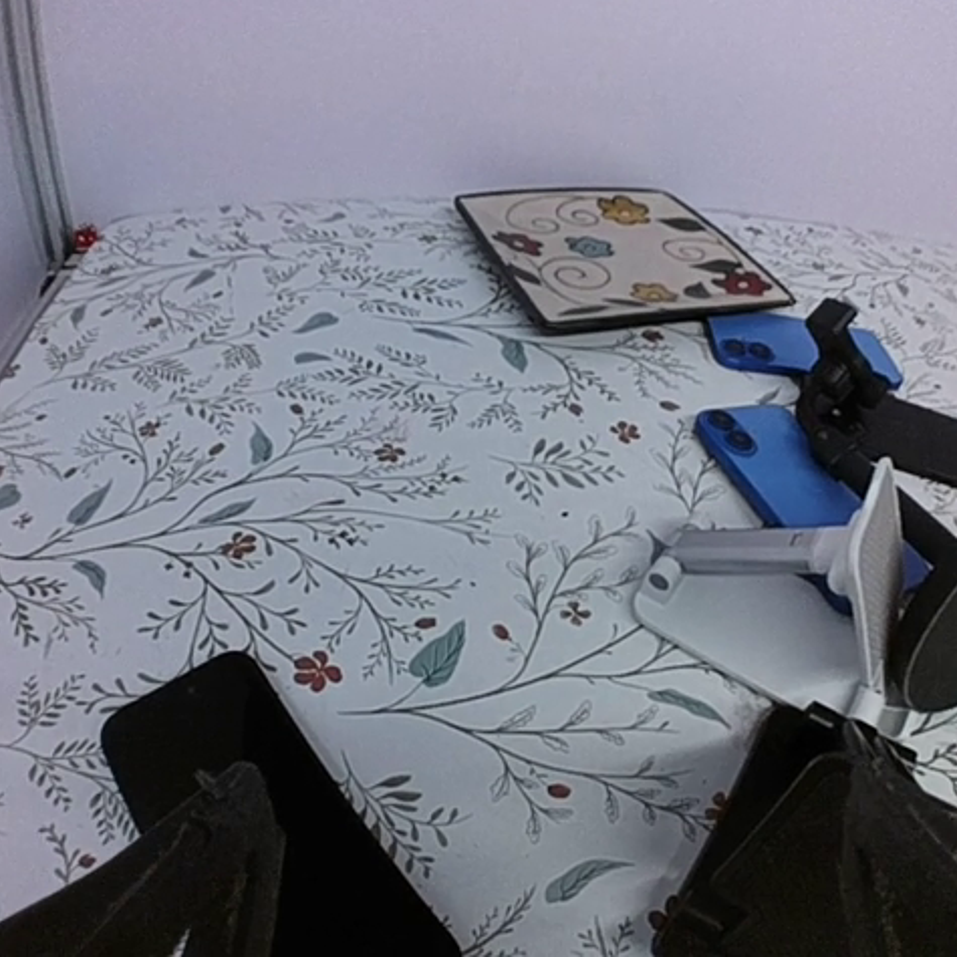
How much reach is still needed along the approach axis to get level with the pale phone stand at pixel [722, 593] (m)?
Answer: about 0.184 m
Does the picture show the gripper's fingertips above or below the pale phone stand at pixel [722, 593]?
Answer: below
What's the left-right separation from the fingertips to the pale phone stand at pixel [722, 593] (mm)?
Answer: right by 73 mm
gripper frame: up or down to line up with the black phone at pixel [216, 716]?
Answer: down
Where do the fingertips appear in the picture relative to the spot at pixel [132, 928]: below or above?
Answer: above
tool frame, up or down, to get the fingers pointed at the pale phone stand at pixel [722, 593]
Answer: down
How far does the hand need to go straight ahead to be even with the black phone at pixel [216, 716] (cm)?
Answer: about 9.6 cm
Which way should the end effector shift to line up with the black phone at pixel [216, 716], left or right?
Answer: left
